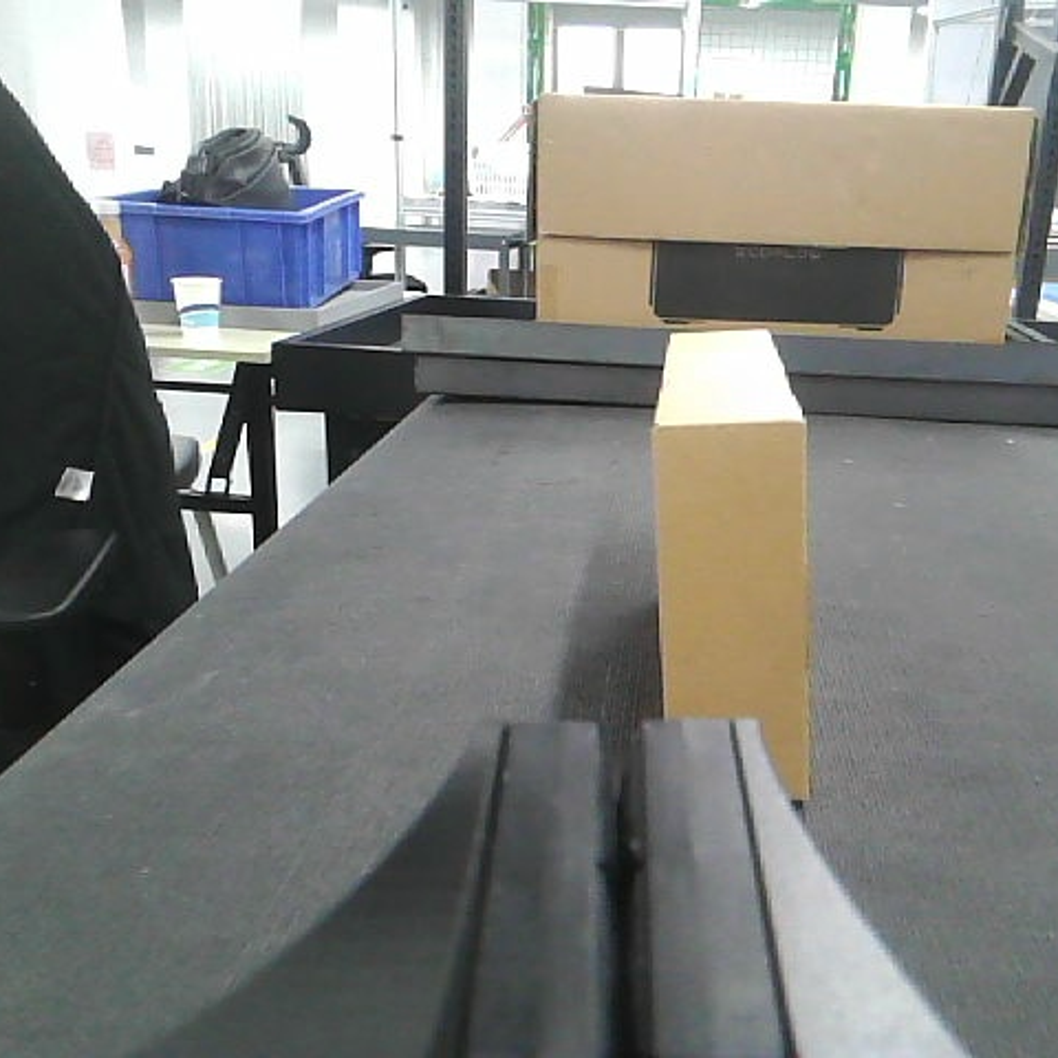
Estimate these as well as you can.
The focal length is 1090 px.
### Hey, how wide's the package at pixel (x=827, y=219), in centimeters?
21.2

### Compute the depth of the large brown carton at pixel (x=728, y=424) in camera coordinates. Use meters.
0.387

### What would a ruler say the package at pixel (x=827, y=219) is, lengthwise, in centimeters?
45.3

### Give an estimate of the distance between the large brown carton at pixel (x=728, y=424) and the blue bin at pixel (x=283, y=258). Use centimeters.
166.6

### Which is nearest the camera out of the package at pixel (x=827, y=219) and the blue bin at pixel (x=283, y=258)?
package

